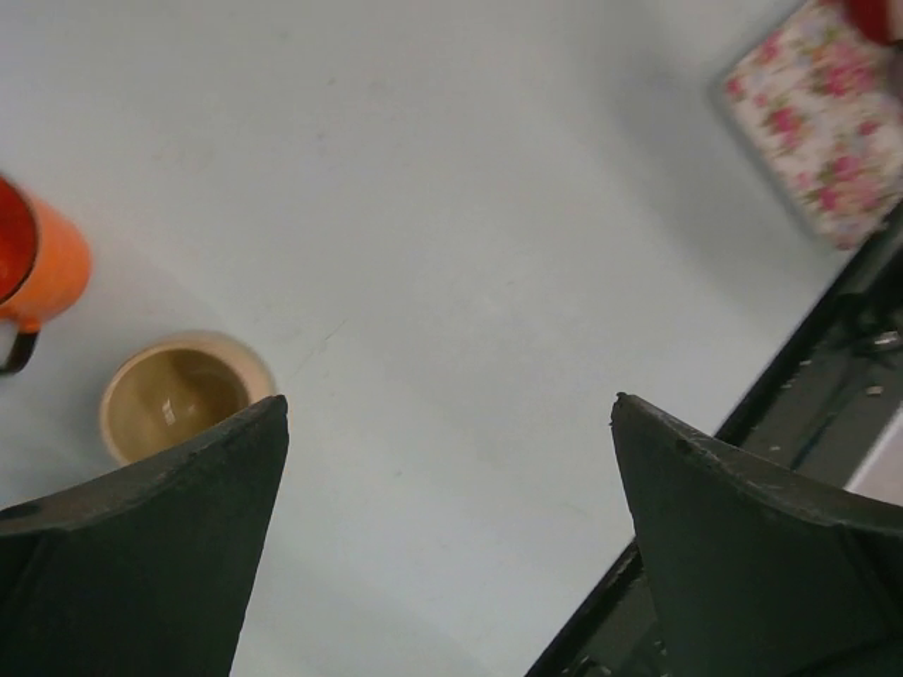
If the mug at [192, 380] is your reference, is the orange cup up or down in this image?
up
The orange cup: which way does the mug have to move to get there, right or left?
left
Does a forward translation of 30 centimetres leave the gripper's fingertips short of the point level with the mug? Write 1 for yes and 0 for no.
0
Does a 20 centimetres forward stroke of the gripper carry the fingertips past the orange cup? Write 1 for yes and 0 for no.
1
